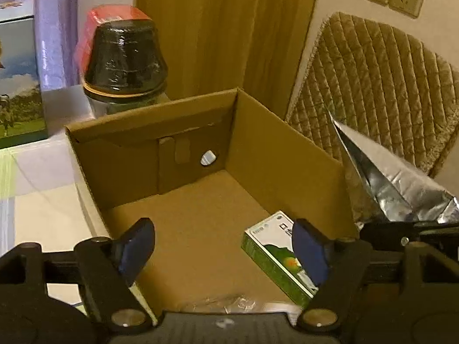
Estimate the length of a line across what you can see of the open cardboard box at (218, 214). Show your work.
Real span ≈ 21.8 cm
Edge pixels: (194, 97), (235, 294)
Span in pixels = sqrt((235 - 194)^2 + (294 - 97)^2) = 201 px
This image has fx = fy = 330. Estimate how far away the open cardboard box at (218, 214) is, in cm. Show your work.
Distance from the camera = focal length * real span / span in pixels = 330 * 21.8 / 201 = 35.8 cm
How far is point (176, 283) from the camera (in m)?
0.314
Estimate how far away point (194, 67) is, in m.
0.742
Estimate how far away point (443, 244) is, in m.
0.111
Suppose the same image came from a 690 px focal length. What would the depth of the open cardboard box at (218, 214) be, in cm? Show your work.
Distance from the camera = focal length * real span / span in pixels = 690 * 21.8 / 201 = 74.8 cm
